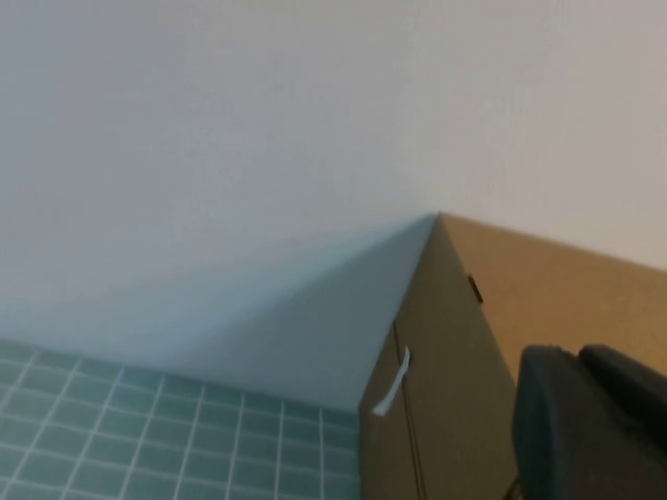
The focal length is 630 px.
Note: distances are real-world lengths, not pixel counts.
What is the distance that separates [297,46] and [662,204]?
0.359m

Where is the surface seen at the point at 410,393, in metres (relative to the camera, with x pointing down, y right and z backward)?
(0.119, 0.073, -0.555)

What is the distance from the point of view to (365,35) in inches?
20.07

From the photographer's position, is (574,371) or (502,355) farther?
(502,355)

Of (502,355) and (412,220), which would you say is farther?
(412,220)

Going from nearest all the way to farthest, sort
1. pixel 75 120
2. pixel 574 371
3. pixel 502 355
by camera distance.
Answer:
pixel 574 371 → pixel 502 355 → pixel 75 120

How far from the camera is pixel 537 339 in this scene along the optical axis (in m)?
0.428

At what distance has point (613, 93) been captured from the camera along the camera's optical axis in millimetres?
529

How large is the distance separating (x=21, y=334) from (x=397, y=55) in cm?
49.2

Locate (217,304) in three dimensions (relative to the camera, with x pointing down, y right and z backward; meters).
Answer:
(0.049, -0.115, -0.660)

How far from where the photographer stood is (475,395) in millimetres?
413

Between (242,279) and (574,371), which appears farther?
(242,279)

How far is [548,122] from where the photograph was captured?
0.543m

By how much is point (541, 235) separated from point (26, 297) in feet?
1.714

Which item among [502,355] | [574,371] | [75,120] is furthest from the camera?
[75,120]

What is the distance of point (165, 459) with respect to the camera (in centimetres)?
63.3

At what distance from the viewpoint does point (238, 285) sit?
25.44 inches

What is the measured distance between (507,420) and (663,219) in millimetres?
335

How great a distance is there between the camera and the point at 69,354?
72.6 centimetres

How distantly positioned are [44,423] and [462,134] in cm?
49.0

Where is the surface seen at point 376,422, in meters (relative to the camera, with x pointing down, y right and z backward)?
(0.163, 0.049, -0.626)

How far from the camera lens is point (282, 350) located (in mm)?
691

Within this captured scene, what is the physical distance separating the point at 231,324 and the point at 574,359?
0.590m
